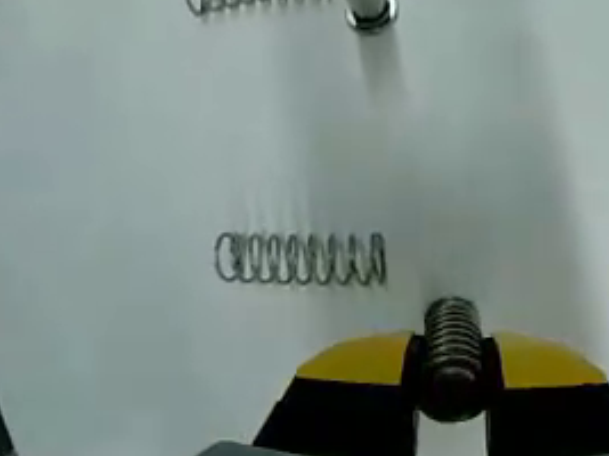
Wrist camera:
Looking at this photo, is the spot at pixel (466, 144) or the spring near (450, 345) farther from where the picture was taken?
The spot at pixel (466, 144)
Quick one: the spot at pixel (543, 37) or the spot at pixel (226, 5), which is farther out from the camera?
The spot at pixel (226, 5)
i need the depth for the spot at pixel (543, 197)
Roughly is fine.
Approximately 13cm
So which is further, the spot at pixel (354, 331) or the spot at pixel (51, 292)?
The spot at pixel (51, 292)
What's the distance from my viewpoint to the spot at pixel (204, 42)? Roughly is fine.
Approximately 16cm
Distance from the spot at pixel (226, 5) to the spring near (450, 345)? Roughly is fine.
Approximately 13cm
